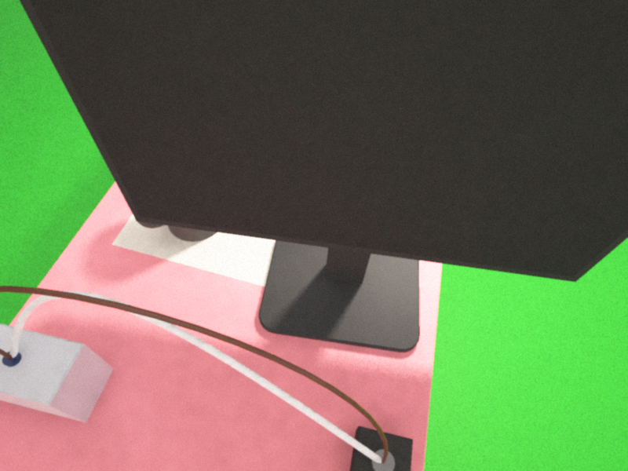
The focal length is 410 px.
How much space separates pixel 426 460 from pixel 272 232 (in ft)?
2.770

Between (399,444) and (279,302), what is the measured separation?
0.230 m

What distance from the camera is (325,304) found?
1.851 feet

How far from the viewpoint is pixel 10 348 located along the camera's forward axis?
420 mm

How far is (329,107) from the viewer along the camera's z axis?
1.100 ft

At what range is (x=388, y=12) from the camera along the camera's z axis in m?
0.269

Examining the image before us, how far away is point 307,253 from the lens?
61.1cm

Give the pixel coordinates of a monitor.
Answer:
[360,138]

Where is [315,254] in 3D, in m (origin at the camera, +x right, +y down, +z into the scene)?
(0.002, 0.029, 0.611)

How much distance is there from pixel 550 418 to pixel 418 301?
0.815 m

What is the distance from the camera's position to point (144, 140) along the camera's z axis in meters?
0.397

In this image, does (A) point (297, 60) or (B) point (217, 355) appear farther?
(B) point (217, 355)

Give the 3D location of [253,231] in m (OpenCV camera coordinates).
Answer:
(-0.074, -0.005, 0.498)

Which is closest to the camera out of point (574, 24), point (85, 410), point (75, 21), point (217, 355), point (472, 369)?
point (574, 24)

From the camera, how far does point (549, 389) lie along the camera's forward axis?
1.134 meters

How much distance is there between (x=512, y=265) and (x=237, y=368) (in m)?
0.335

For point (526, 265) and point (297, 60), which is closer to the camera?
point (297, 60)

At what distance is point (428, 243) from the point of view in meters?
0.469
